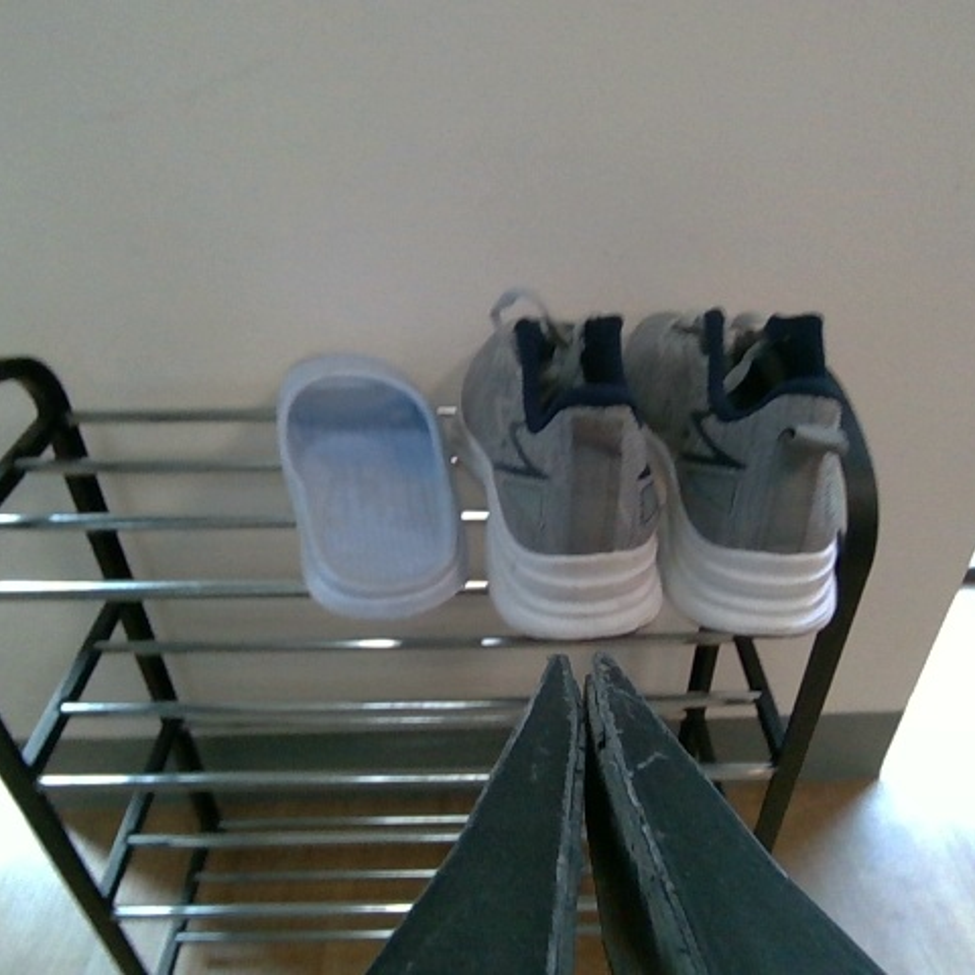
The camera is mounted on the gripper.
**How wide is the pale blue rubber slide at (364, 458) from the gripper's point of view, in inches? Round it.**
around 3 inches

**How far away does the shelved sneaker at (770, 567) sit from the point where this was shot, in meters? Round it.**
around 0.33 meters

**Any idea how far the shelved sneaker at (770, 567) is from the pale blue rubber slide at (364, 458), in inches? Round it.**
around 9 inches

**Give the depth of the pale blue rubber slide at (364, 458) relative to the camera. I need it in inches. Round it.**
around 18 inches

